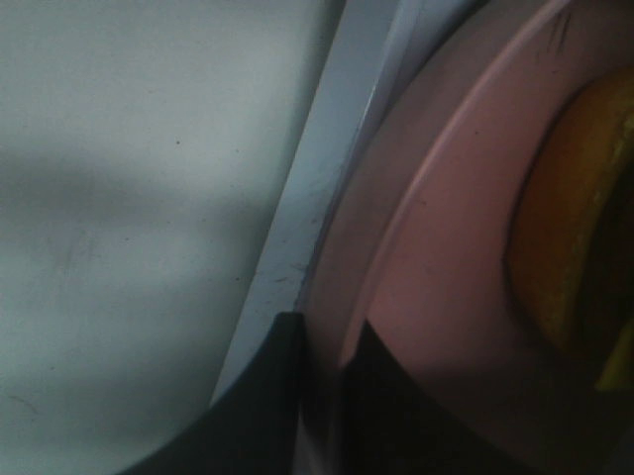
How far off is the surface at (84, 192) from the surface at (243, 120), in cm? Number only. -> 5.8
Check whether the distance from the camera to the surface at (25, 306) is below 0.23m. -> yes
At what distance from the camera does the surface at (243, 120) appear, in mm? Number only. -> 177
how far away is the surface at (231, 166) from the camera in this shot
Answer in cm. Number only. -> 17.9
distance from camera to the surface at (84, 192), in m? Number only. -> 0.155
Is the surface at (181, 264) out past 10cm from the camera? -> yes
